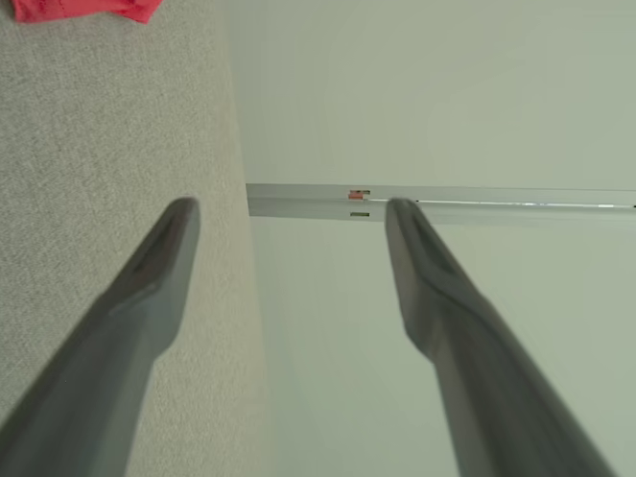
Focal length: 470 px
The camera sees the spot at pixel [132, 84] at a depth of 22.9 centimetres.
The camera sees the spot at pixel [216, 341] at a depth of 39.4 centimetres.
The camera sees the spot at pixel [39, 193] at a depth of 17.4 centimetres.
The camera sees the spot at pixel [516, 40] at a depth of 67.6 centimetres.
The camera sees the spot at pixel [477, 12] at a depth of 66.0 centimetres.
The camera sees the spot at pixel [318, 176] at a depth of 82.6 centimetres.
